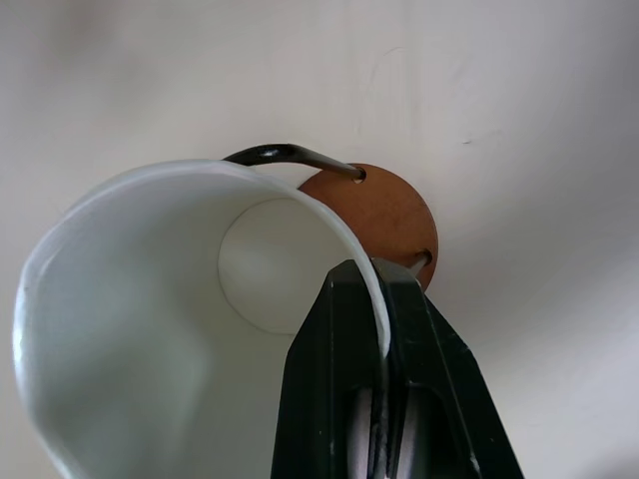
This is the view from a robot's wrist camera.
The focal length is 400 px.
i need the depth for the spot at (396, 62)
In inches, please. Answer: 9 in
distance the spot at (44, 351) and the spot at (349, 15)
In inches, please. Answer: 10 in
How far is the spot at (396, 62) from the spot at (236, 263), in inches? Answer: 7 in
